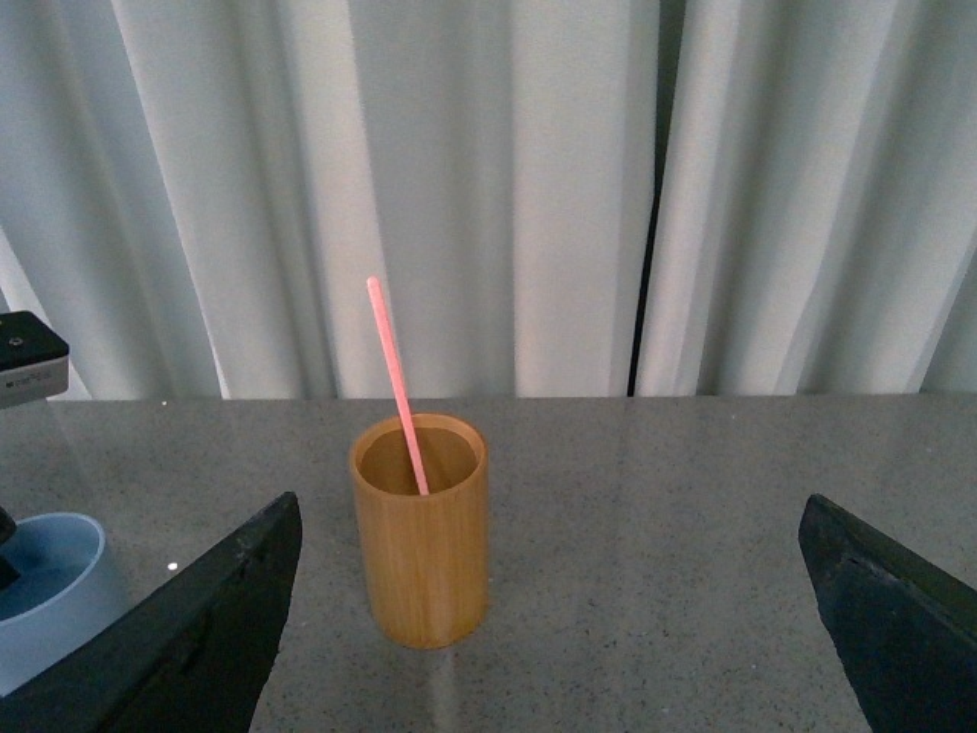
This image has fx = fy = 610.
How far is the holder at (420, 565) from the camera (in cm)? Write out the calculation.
True size ≈ 7.6 cm
Opposite edges: (359, 531), (487, 531)
Size in the image = 487 - 359 = 128 px
Depth = focal length × true size / size in the image = 610 × 7.6 / 128 = 36.2 cm
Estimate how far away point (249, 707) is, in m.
0.084
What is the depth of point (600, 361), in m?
0.627
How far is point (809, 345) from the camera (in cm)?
62.5
